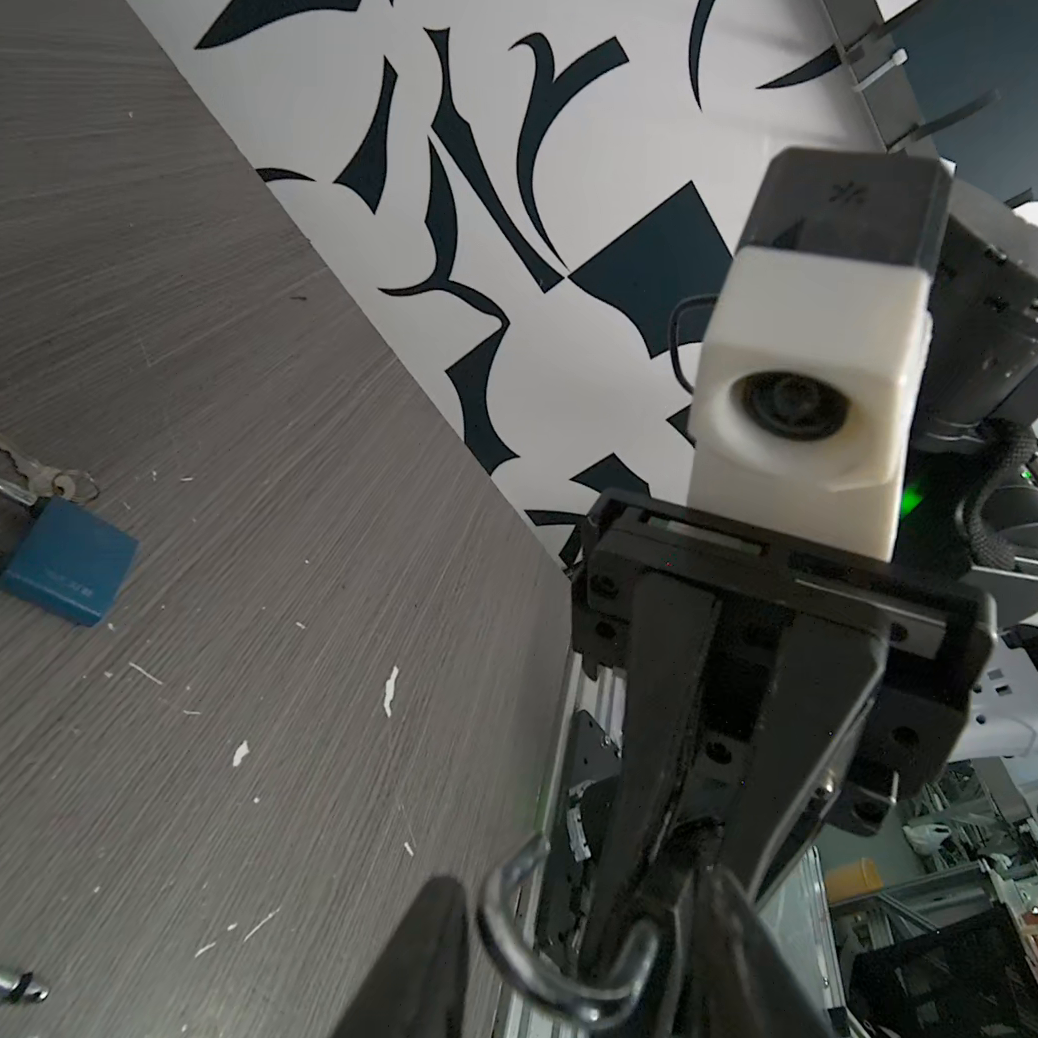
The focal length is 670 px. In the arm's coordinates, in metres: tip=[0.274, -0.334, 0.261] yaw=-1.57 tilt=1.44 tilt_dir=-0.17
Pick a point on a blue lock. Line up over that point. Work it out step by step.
Blue lock: pixel (65, 568)
Spot straight below the gripper: below the picture
Gap right in the picture ≈ -0.061 m
Gap up in the picture ≈ 0.172 m
Picture right, in the arm's axes = (cos(yaw), sin(yaw)) = (cos(-1.57), sin(-1.57)) = (0.001, -1.000)
Picture up, in the arm's axes = (-sin(yaw), cos(yaw)) = (1.000, 0.001)
Move = gap right × picture right + gap up × picture up = -0.061 × (0.001, -1.000) + 0.172 × (1.000, 0.001) = (0.172, 0.061) m
New position = tip + move = (0.274, -0.334) + (0.172, 0.061) = (0.446, -0.273) m
Length of the move = √(0.172² + 0.061²) = 0.182 m
Lined up before moving (within 0.02 m)? 0.182 ≥ 0.02, so no
